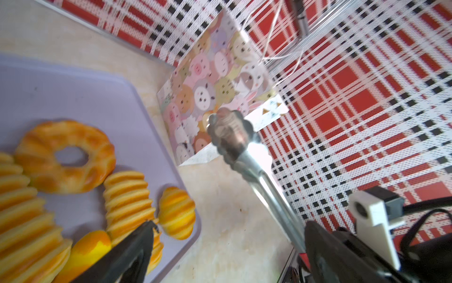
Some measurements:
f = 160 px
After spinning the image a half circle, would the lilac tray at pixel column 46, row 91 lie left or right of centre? right
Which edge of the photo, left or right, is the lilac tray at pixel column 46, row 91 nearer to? left
